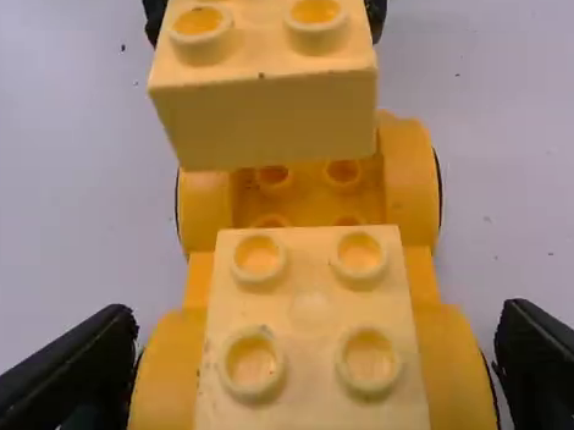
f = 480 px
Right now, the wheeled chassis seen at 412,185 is 3 cm from the gripper tips.
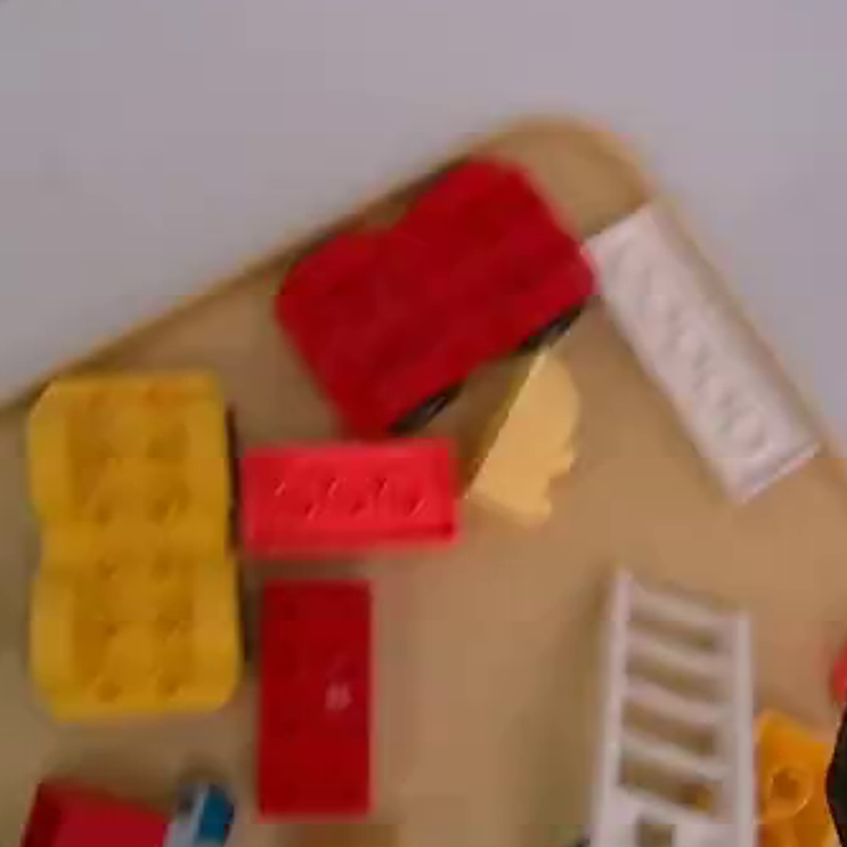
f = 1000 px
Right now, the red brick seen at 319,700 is 19 cm from the gripper tips.
